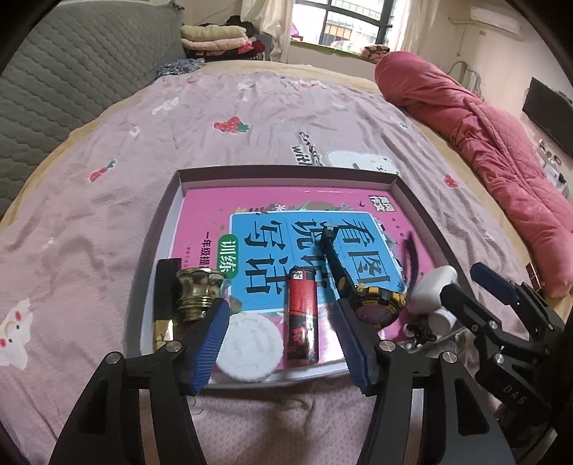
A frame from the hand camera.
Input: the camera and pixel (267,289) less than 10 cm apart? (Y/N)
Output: N
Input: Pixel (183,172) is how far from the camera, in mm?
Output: around 240 mm
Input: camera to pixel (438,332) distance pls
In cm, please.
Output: around 15.0 cm
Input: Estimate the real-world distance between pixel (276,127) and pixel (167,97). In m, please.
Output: around 0.373 m
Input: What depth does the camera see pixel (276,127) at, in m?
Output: around 0.397 m
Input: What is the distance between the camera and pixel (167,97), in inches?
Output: around 18.2 in
